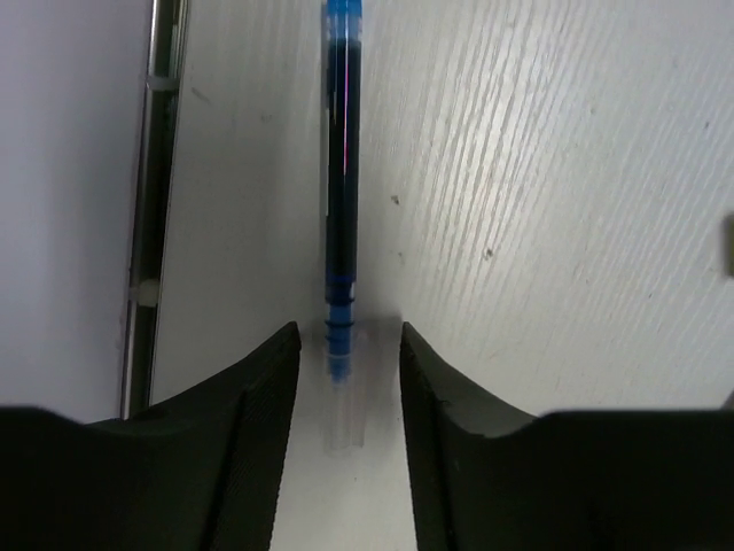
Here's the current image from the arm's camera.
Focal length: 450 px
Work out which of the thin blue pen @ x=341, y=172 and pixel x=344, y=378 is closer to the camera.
The thin blue pen @ x=341, y=172
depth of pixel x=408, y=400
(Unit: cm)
Around 11.3 centimetres
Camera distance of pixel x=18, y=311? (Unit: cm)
Around 14.5 centimetres
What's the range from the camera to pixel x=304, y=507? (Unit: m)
Around 0.175 metres
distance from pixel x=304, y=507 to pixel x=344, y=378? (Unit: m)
Around 0.062 metres
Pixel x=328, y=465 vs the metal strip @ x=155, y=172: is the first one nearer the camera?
No
